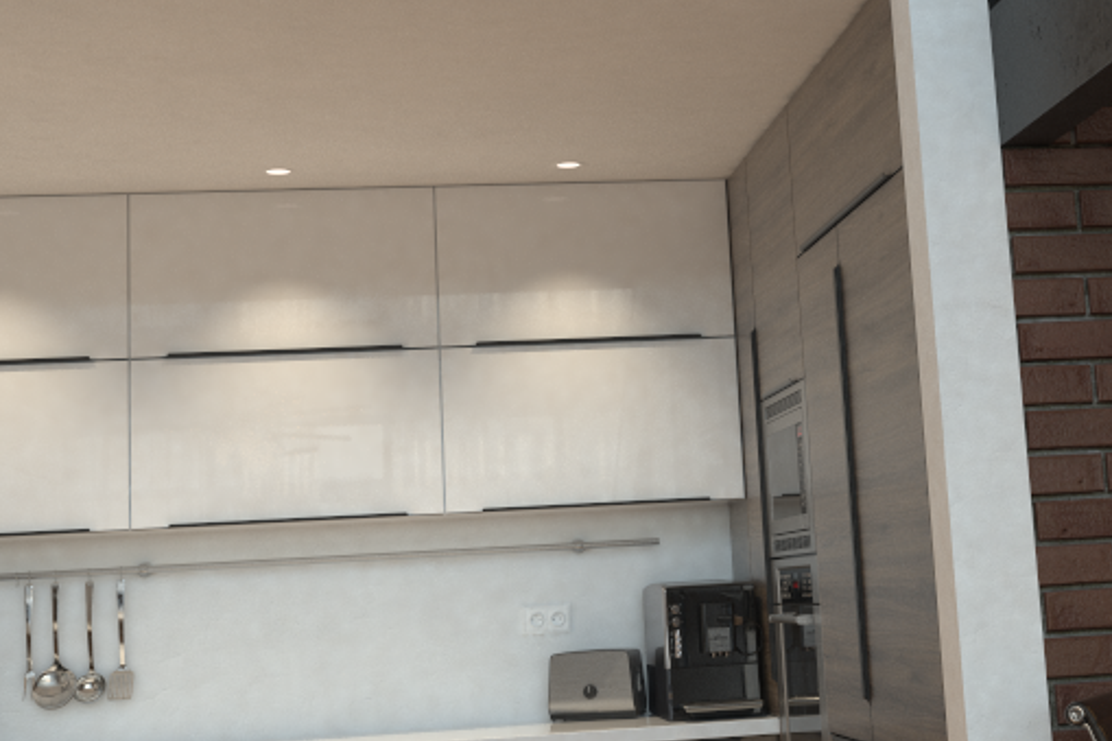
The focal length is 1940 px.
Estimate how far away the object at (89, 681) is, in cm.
552.1
